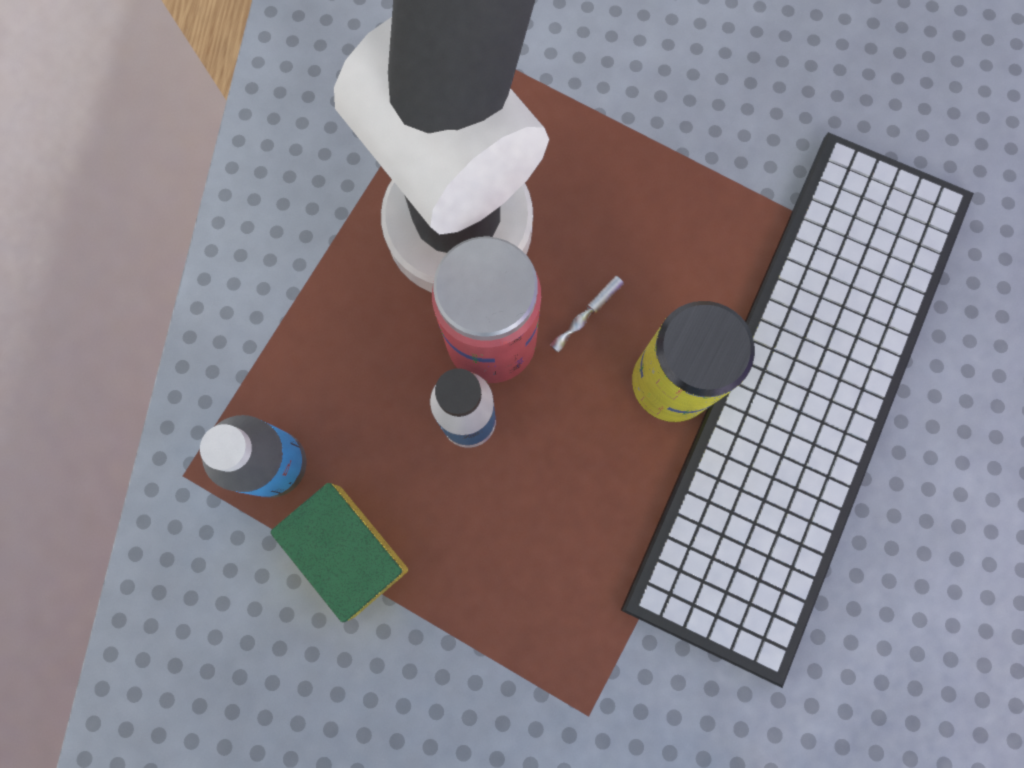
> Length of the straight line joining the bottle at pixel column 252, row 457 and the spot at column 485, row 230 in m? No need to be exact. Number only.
0.24
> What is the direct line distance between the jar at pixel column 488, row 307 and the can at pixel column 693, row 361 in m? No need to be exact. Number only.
0.14
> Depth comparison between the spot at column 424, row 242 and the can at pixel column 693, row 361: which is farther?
spot at column 424, row 242
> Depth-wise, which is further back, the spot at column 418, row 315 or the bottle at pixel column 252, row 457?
spot at column 418, row 315
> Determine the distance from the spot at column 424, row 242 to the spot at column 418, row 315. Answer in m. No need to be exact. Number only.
0.06
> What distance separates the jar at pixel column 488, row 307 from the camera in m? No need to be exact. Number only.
0.52
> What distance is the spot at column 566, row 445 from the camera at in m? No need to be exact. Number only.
0.65
